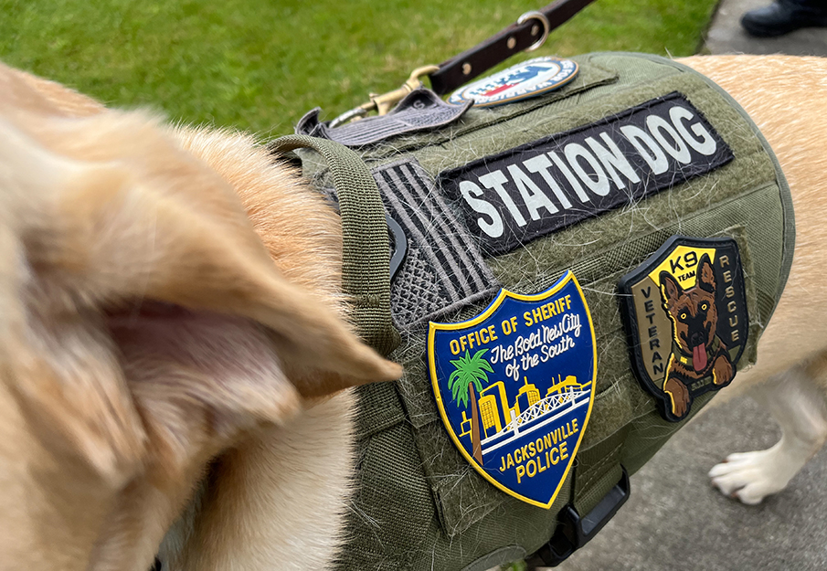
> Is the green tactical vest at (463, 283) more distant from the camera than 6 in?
yep
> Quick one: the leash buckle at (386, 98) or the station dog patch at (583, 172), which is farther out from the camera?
the leash buckle
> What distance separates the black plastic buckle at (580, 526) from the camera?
14.4 in
